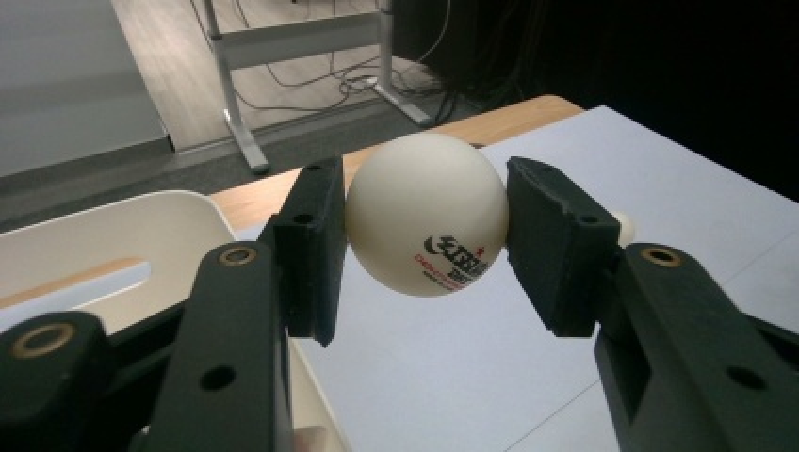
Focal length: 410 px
teleop here, will the white table tennis ball at [424, 211] fit between the pads at 69 mm open? Reply YES or NO.

YES.

